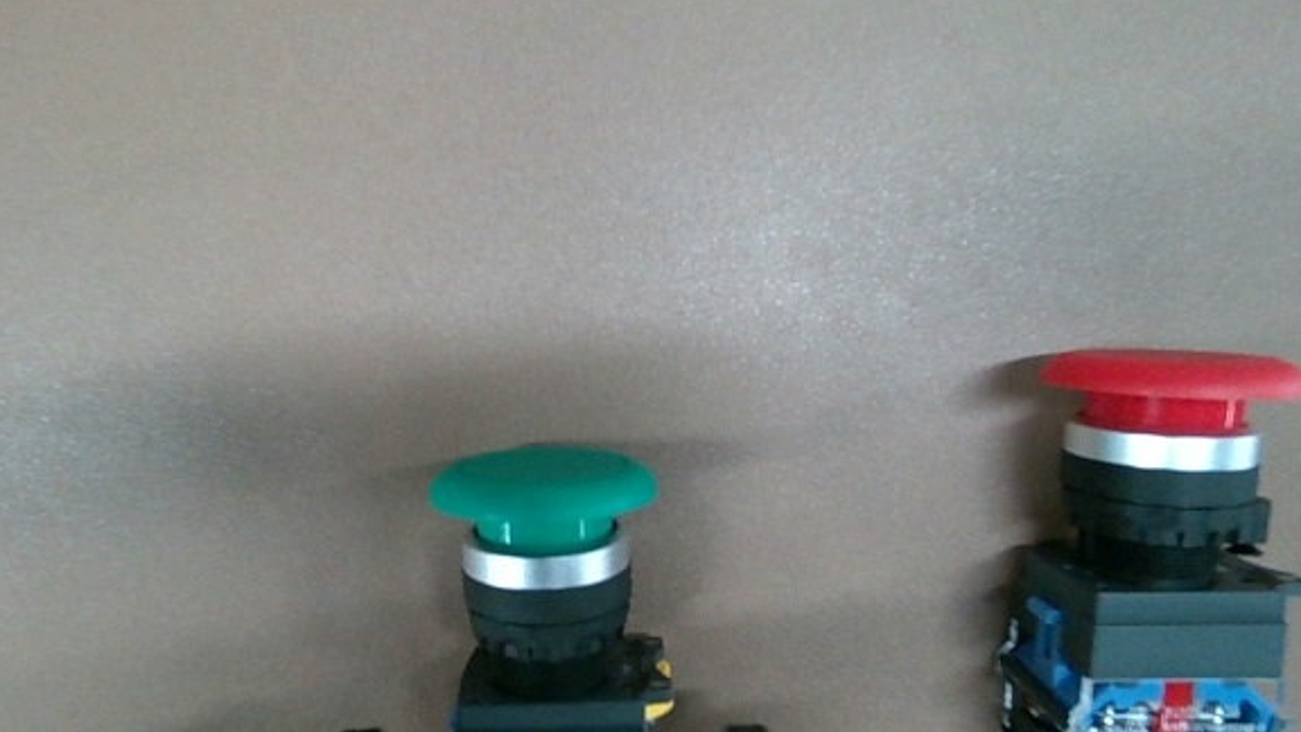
Before I go further, how long is the green-capped button located at [538, 500]? Answer in cm. Round it. -> 4cm
Distance between the red-capped button located at [1164, 391] and the green-capped button located at [538, 500] please
Answer in cm. Round it. -> 10cm
